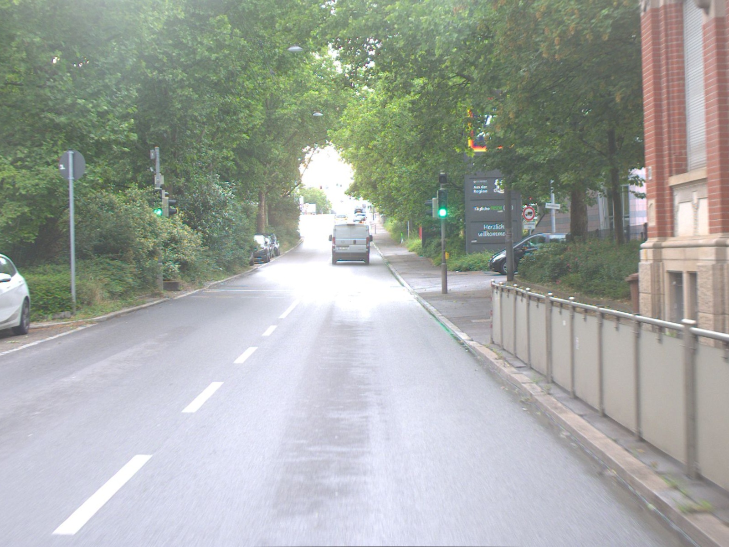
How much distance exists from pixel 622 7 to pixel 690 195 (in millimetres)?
5959

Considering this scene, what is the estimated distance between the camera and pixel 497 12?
31.9 m

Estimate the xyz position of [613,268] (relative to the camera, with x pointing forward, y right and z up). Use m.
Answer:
(36.07, 5.76, 0.13)

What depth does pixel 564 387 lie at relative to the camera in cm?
1584

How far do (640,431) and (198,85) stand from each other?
128ft

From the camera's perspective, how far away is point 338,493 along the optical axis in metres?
9.61

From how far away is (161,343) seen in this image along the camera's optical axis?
23909 millimetres

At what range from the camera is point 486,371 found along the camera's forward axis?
61.8 ft

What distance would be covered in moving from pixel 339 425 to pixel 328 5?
116 ft

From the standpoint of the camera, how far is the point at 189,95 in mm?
49081

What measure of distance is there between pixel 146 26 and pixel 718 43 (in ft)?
64.1

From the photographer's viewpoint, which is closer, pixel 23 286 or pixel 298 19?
pixel 23 286

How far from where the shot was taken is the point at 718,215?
19.5 metres

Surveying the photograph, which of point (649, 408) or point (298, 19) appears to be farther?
point (298, 19)

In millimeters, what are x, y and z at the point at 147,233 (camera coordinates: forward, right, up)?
(37142, -5147, 948)

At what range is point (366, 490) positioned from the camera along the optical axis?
9.71m

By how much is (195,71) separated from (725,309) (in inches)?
1310

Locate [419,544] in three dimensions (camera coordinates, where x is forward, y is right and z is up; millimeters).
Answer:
(8040, 285, -1383)

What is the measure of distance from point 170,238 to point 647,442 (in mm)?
29930

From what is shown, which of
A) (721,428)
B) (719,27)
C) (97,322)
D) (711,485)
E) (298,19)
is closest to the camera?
(721,428)

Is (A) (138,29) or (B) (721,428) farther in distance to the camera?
(A) (138,29)

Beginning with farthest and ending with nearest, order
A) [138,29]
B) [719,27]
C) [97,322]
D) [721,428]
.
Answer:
[138,29] > [97,322] > [719,27] > [721,428]

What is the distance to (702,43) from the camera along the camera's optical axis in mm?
21061
